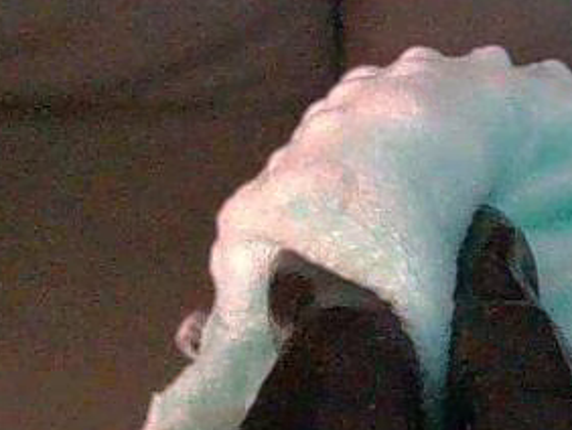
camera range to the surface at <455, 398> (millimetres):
69
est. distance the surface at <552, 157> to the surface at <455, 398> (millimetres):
61
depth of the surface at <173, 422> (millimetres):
95
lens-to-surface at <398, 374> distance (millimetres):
69
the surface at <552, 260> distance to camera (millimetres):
110
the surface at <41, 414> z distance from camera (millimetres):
391
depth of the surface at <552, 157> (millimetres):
119
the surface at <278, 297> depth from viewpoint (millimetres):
89
